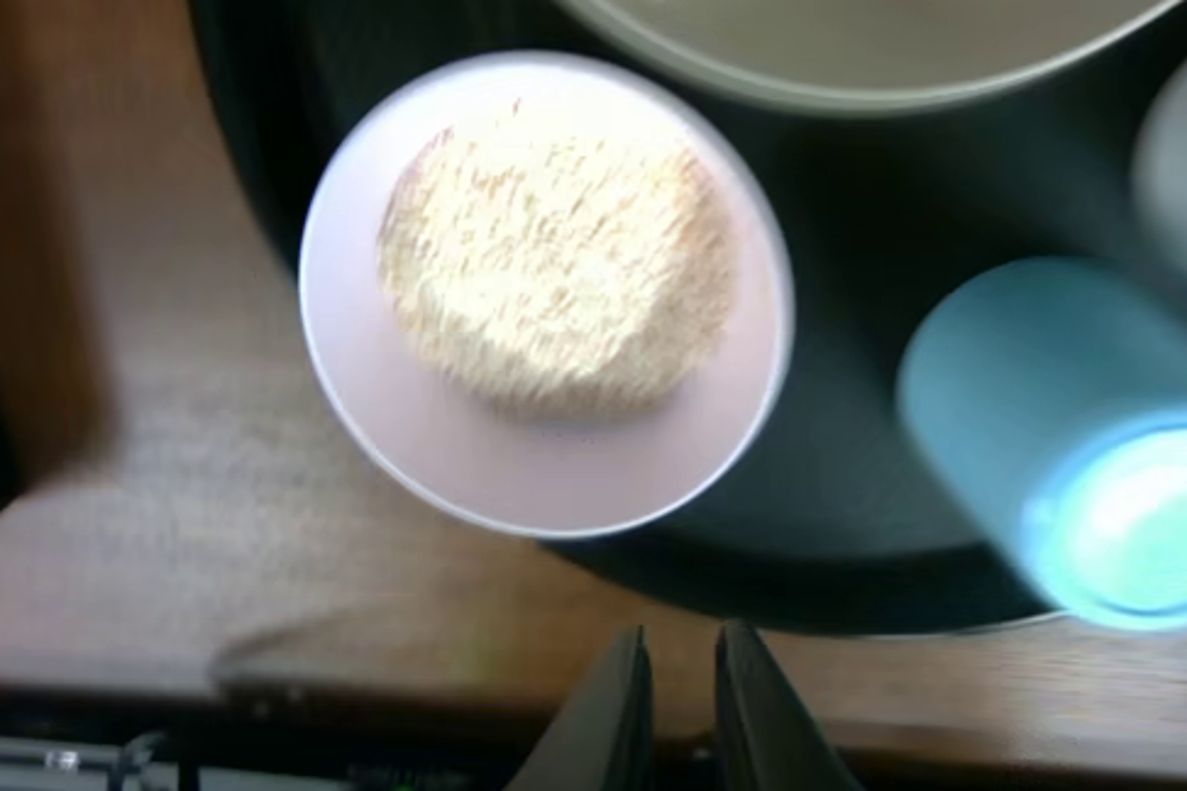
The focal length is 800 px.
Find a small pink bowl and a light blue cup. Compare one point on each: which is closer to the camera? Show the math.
Small pink bowl: pixel (538, 479), depth ~ 22.8 cm
Light blue cup: pixel (1114, 457), depth ~ 15.9 cm
Compare the depths: 15.9 < 22.8
Closer to the camera: light blue cup
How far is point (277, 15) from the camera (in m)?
0.219
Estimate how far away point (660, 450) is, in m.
0.232
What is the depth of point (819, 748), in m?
0.070
